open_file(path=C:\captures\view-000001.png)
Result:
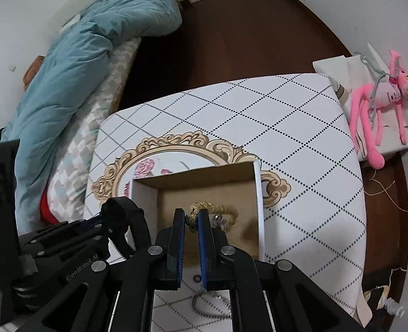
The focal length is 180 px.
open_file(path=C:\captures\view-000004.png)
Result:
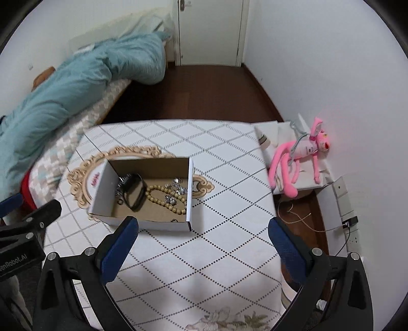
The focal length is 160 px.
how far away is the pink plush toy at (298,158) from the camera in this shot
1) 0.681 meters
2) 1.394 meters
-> 1) 0.681 meters
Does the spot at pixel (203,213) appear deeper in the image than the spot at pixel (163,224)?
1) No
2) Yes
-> 2) Yes
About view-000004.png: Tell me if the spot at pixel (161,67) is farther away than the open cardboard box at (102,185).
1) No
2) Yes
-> 2) Yes
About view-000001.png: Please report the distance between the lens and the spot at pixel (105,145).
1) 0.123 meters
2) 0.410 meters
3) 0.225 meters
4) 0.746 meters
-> 2) 0.410 meters
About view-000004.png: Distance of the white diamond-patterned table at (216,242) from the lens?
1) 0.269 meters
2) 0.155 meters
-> 1) 0.269 meters
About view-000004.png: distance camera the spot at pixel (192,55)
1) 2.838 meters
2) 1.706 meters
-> 2) 1.706 meters
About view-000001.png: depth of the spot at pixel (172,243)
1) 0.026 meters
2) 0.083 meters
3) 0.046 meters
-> 2) 0.083 meters
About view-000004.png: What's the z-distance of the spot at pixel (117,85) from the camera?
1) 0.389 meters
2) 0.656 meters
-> 2) 0.656 meters
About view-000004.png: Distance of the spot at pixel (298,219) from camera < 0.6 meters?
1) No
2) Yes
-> 1) No
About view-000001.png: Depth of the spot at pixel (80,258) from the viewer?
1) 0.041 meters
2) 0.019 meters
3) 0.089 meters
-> 3) 0.089 meters
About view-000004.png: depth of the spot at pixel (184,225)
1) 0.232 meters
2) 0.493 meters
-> 1) 0.232 meters
